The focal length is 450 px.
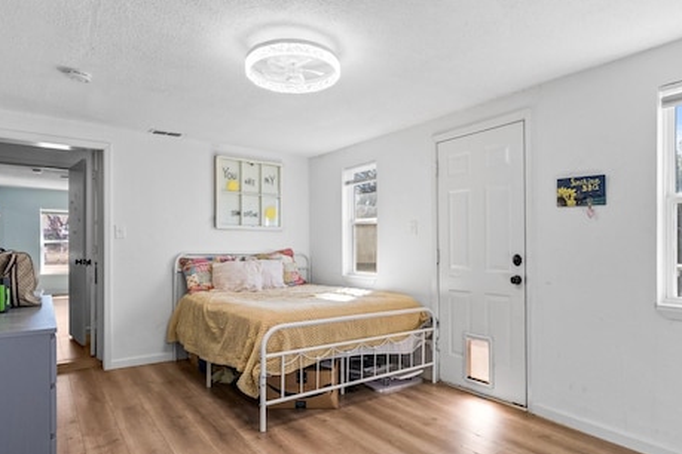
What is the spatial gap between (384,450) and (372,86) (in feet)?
7.46

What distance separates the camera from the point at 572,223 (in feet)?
8.99

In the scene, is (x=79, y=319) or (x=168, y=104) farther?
(x=79, y=319)

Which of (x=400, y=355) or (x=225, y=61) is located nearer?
(x=225, y=61)

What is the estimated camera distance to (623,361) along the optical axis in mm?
2443

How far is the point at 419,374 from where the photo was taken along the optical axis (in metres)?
3.73

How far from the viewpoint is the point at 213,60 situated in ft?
8.71

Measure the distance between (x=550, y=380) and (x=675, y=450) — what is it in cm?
74

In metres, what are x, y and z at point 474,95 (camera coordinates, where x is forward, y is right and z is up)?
(3.16, 0.95, 0.93)

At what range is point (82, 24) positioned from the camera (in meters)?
2.28

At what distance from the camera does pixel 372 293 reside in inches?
157

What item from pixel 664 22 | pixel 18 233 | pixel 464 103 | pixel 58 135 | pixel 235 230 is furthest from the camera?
pixel 18 233

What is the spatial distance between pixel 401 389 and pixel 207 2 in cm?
289

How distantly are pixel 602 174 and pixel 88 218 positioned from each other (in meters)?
4.68

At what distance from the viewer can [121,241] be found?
4.23m

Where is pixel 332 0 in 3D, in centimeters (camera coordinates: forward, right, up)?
(200, -3, 98)

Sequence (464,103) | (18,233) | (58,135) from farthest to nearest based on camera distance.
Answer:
(18,233) > (58,135) > (464,103)

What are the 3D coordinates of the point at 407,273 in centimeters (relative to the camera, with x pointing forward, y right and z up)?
(399, 61, -43)

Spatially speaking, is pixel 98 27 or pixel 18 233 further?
pixel 18 233

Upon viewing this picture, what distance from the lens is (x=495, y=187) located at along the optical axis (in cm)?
325

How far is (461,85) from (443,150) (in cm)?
77

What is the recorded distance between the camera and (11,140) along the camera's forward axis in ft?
12.6

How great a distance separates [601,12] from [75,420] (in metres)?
3.80
